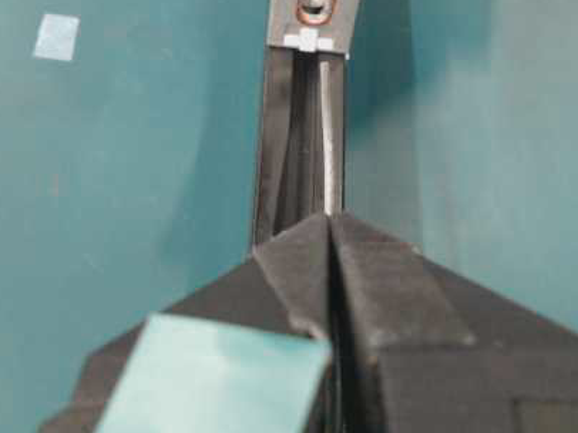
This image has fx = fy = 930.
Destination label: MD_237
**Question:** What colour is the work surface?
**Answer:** teal

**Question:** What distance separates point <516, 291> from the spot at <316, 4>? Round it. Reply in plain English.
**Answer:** About 9 cm, straight-line.

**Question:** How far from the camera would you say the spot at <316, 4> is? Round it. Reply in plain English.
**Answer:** About 21 cm.

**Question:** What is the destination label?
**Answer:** MD_237

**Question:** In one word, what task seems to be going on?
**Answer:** insertion

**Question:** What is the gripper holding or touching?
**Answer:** a thin grey cord or strip

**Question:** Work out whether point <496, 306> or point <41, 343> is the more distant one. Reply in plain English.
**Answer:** Point <41, 343> is the farther one.

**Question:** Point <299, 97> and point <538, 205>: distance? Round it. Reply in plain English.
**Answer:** Straight line: 8 cm.

